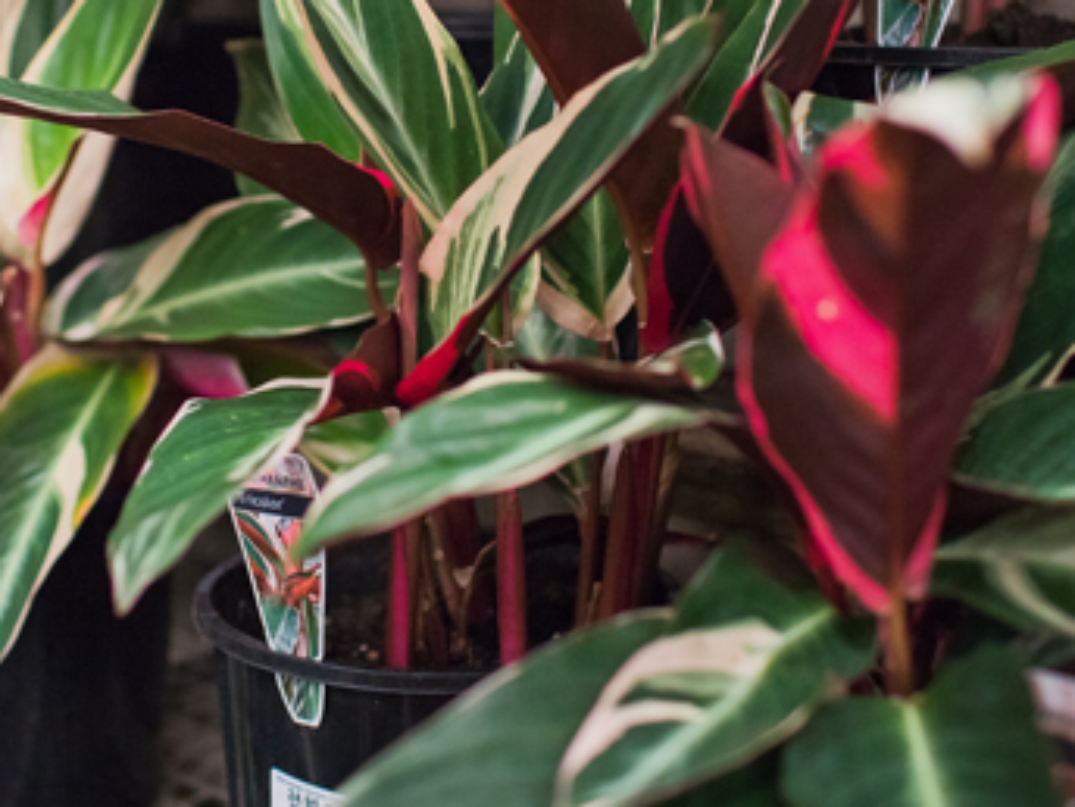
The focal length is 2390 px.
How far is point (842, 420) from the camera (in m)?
0.765
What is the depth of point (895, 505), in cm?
77.4
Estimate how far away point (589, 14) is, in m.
0.861
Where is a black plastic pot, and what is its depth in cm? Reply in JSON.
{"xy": [957, 57], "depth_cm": 97.4}
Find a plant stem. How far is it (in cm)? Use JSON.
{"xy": [510, 580], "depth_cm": 102.2}
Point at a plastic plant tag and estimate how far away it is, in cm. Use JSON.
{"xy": [282, 580], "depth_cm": 100.5}
